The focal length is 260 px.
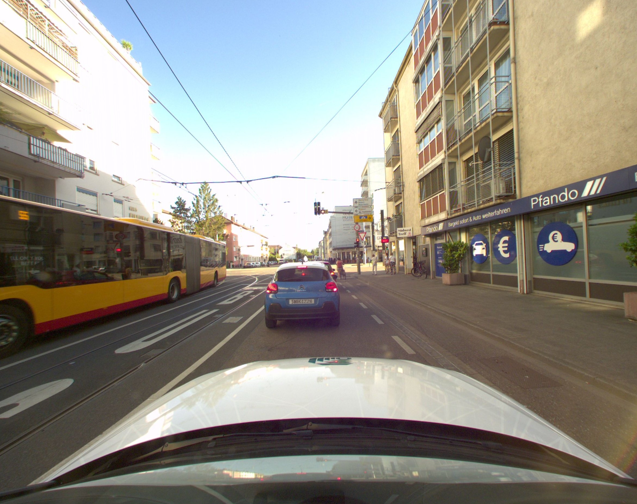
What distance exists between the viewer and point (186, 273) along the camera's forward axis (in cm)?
1171

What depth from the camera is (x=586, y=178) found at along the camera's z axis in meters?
5.68

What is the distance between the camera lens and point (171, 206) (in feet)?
197

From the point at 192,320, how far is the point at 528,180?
411 inches

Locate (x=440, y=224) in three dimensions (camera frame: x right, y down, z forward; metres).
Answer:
(5.88, -1.27, 12.46)

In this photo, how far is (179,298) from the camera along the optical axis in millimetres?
10941

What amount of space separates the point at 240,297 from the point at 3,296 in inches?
268

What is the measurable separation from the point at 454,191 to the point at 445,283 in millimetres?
3954

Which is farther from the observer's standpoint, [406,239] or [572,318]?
[406,239]

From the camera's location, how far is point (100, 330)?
21.0ft

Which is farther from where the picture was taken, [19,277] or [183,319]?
[183,319]

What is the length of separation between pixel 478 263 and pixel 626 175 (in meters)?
6.78

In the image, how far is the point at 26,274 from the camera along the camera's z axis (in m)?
5.24

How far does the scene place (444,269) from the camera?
38.3ft

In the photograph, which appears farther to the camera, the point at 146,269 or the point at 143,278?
the point at 146,269

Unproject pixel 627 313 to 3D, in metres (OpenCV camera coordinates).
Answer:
(5.68, 1.12, 4.63)

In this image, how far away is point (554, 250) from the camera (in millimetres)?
7090

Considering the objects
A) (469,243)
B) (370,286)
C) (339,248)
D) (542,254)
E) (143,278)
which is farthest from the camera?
(339,248)

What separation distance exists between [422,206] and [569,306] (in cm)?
915

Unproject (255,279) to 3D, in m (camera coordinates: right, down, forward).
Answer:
(-5.16, 2.22, 21.67)

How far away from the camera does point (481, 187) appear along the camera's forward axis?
9.22m

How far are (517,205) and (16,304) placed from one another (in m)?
11.8

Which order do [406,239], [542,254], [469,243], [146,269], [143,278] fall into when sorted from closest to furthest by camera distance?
[542,254]
[143,278]
[146,269]
[469,243]
[406,239]
